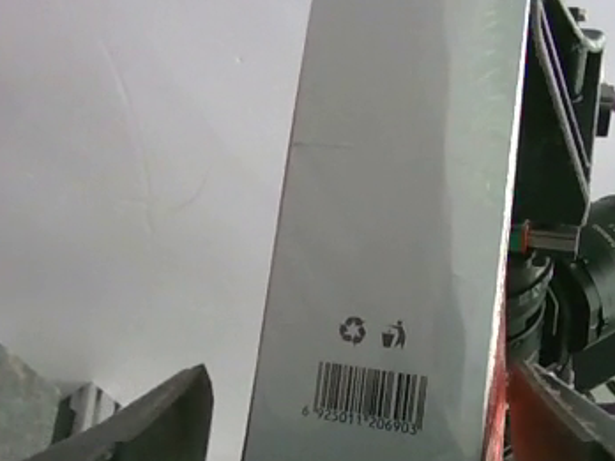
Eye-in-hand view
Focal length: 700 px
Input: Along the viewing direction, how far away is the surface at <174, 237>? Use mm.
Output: 757 mm.
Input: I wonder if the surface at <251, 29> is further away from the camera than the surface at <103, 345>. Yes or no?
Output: No.
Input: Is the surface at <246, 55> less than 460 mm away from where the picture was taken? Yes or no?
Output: No.
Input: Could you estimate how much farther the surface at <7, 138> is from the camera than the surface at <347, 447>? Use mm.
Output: 579 mm.
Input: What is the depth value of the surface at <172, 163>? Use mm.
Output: 720 mm.
